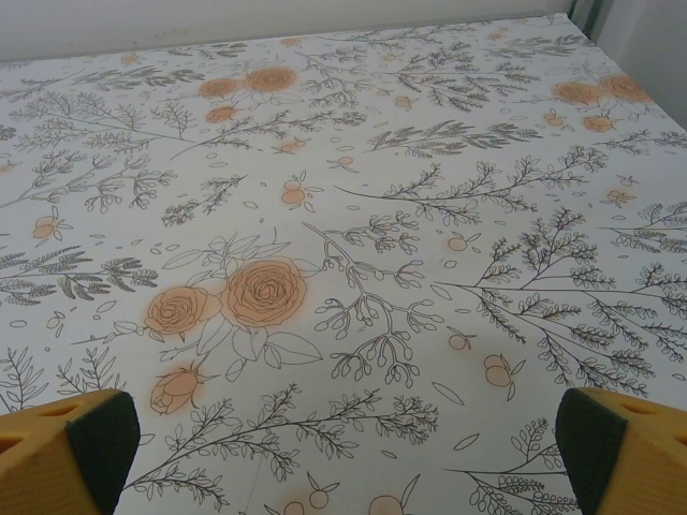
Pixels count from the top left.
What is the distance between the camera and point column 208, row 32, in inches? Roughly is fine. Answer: Approximately 17 inches
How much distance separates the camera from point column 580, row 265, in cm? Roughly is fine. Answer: Approximately 20 centimeters
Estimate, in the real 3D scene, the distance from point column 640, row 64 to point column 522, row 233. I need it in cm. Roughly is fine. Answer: Approximately 34 centimeters
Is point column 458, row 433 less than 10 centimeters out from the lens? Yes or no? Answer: No
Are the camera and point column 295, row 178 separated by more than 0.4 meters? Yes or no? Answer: No
